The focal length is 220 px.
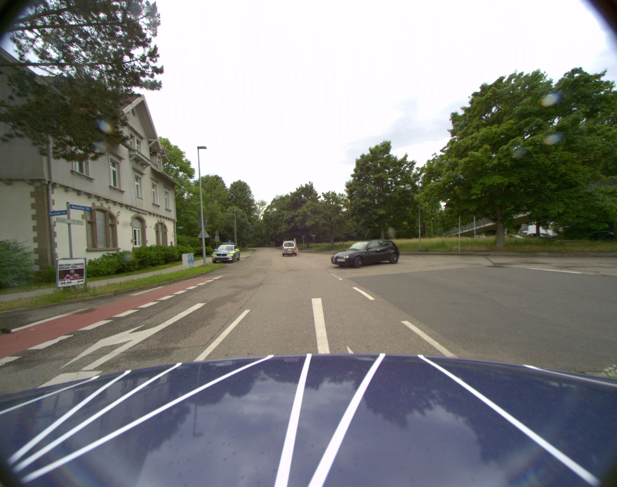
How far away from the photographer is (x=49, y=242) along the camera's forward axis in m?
10.2

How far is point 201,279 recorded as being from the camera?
1117cm

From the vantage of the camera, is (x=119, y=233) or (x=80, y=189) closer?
(x=80, y=189)

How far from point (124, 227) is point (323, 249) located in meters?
25.9

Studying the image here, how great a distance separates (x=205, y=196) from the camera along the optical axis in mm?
42753

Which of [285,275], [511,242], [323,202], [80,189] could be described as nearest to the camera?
[285,275]

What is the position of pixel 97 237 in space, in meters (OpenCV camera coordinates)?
(-13.35, -0.52, 13.67)

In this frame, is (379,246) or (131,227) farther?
(131,227)

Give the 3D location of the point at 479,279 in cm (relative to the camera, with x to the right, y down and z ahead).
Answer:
(605, 120, 772)

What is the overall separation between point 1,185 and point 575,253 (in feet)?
107

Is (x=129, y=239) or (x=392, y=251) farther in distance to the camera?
(x=129, y=239)

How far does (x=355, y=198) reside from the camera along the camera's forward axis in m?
23.4

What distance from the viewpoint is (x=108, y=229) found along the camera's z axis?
14.4 metres

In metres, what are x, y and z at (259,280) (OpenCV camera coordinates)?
(-2.27, 1.54, 9.78)

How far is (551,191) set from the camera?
17.0 m

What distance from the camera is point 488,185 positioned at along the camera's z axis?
14.3 metres

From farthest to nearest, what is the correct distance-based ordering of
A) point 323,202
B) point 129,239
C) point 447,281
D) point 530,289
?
point 323,202
point 129,239
point 447,281
point 530,289

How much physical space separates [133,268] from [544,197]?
28108mm

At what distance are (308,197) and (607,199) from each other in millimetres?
37005

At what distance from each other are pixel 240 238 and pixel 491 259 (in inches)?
1896

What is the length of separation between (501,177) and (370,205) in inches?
408

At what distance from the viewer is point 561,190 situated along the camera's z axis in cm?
1653

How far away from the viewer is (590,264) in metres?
10.3
